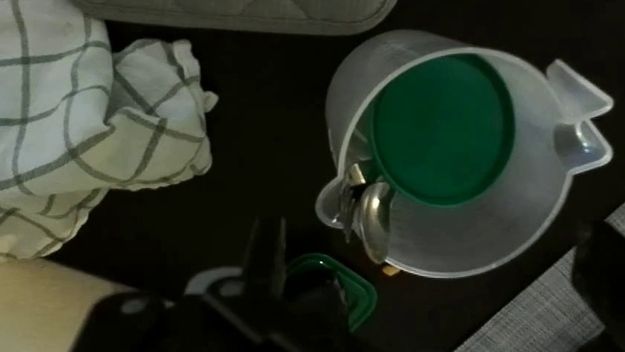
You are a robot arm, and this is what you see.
i need the depth for the spoon at pixel (375, 219)
Round it. Use a full sentence. -> Judging by eye, the spoon at pixel (375, 219) is 29cm from the camera.
Range to point (374, 71)? Round it. Use a full sentence. -> Seen from the camera, point (374, 71) lies at a depth of 28cm.
I'd like the distance from the camera to point (495, 318). Round it. Use a full sentence. -> The depth of point (495, 318) is 50cm.
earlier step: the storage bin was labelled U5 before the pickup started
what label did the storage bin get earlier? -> the storage bin was labelled U5.
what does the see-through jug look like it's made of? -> it looks like it's made of clear plastic.
Work out how far point (319, 66) is from the spoon at pixel (375, 219). Round it. Use a full sentence. -> The segment joining point (319, 66) and the spoon at pixel (375, 219) has a length of 13cm.
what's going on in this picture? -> a clear plastic jug holding a round green lid-like item and some metal utensils sits on a dark surface, with a checked cloth to the left and dark gripper parts along the bottom.
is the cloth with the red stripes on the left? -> there's a cloth on the left, but its stripes are grey, not red.
